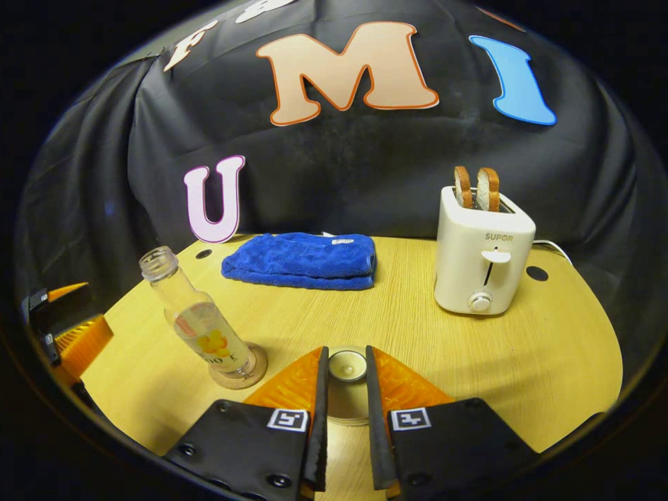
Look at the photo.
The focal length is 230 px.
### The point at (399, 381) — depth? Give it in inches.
3.7 inches

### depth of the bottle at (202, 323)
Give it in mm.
182 millimeters

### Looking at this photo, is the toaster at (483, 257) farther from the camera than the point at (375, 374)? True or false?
True

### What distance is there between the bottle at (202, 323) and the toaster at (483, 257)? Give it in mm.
321 millimeters

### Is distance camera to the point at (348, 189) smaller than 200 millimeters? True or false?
False

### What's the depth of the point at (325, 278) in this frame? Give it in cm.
41.2 centimeters

